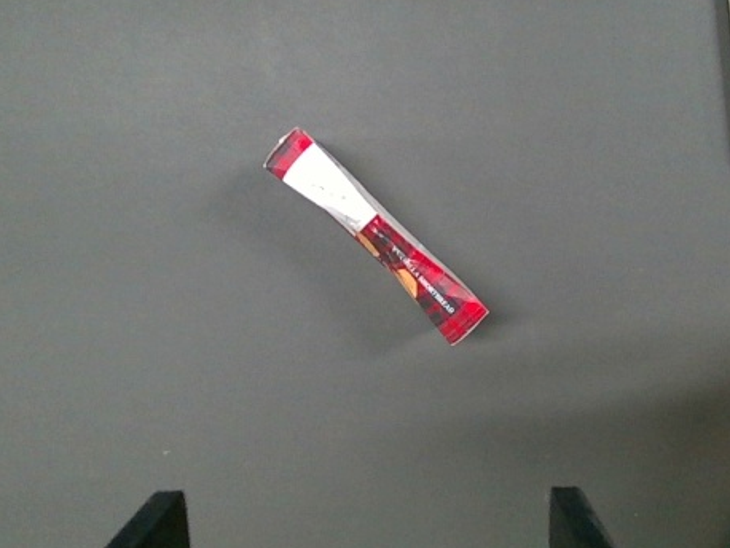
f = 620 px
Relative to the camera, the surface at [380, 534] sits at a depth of 633 mm.
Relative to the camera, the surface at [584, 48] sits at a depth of 553 mm.
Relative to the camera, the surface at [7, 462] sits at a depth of 648 mm.
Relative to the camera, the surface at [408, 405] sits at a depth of 611 mm.
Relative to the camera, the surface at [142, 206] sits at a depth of 601 mm.
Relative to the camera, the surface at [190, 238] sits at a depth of 603 mm.
